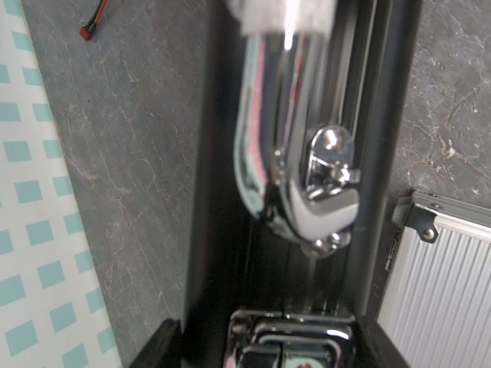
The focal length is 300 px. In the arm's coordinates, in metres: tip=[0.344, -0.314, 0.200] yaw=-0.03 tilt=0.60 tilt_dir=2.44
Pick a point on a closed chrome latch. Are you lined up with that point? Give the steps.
Closed chrome latch: pixel (288, 364)
Going straight down, the gripper lands at: (270, 336)
Error right in the image ≈ 0.012 m
Error up in the image ≈ 0.004 m
Image right, in the arm's axes = (cos(yaw), sin(yaw)) = (cos(-0.03), sin(-0.03)) = (1.000, -0.030)
Image up, in the arm's axes = (-sin(yaw), cos(yaw)) = (0.030, 1.000)
Move = error right × image right + error up × image up = 0.012 × (1.000, -0.030) + 0.004 × (0.030, 1.000) = (0.012, 0.004) m
Goal = tip + move = (0.344, -0.314) + (0.012, 0.004) = (0.356, -0.310) m
Distance to move = √(0.012² + 0.004²) = 0.013 m
Lined up (within 0.02 m)? 0.013 < 0.02, so yes
